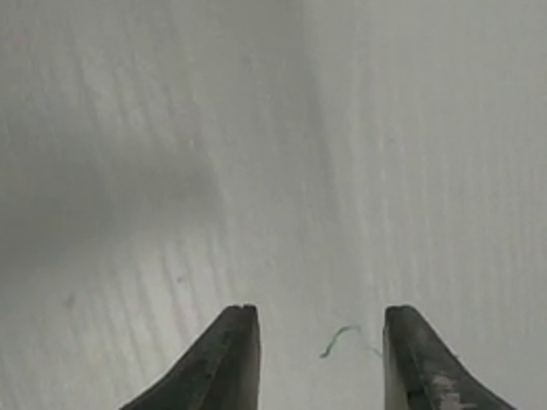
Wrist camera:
How far away does the point at (365, 125) sit from the point where this was shot in inches? -> 7.5 inches
How far does the point at (487, 32) sit from the point at (302, 169) in inches? -> 2.1 inches
Distance of the point at (404, 246) from the lens in inches? -> 8.0 inches
What's the 3D distance the point at (404, 246) to the point at (365, 125) in inches? -> 1.2 inches
Say the depth of the point at (302, 169). Answer in inches. -> 7.3 inches
Tell me the distance from the camera to the point at (279, 254). Answer in inches. -> 7.4 inches
how far away is the point at (263, 348) from the camera in this shot
Answer in inches. -> 7.6 inches
